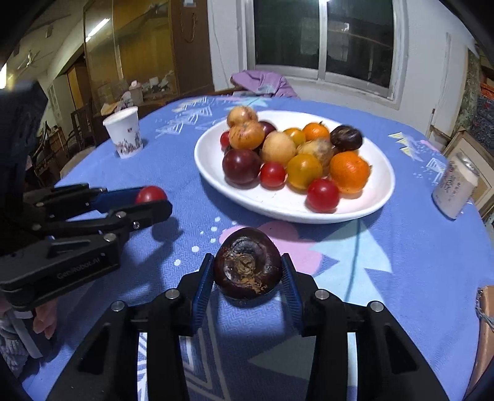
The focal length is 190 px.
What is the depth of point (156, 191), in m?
0.146
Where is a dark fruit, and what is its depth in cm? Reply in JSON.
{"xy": [247, 269], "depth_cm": 10.9}
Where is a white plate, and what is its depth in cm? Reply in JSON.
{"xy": [379, 190], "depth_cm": 17.6}
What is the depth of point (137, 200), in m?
0.142
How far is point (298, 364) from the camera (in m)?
0.094
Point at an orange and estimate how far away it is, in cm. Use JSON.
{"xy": [349, 170], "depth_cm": 17.0}
